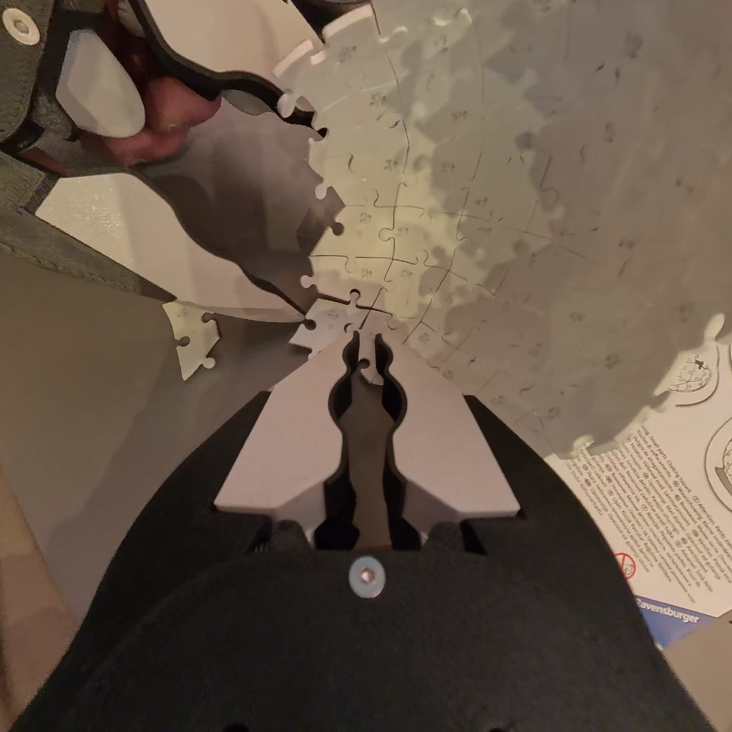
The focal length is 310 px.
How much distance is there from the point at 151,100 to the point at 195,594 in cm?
16.8

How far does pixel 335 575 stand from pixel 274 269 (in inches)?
5.63

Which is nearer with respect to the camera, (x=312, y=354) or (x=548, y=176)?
(x=548, y=176)

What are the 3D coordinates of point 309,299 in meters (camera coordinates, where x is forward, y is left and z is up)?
(0.156, 0.029, 0.034)

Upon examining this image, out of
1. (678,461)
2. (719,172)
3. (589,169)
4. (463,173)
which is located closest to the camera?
(719,172)

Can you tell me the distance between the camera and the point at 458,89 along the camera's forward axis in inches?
3.57

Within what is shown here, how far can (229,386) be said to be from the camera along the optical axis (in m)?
0.15

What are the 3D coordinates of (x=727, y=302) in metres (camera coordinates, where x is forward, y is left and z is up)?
(0.066, -0.078, 0.014)

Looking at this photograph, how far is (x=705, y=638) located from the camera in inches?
5.36

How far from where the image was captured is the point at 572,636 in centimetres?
4.3

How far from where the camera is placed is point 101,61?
9.2 centimetres

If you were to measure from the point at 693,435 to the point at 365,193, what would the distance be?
0.19m

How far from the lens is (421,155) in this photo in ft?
0.37

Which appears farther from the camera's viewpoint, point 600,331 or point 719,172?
point 600,331

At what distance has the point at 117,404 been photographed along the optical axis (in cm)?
14.9

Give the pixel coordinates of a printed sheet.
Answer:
(653,495)

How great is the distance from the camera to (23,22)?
70 mm
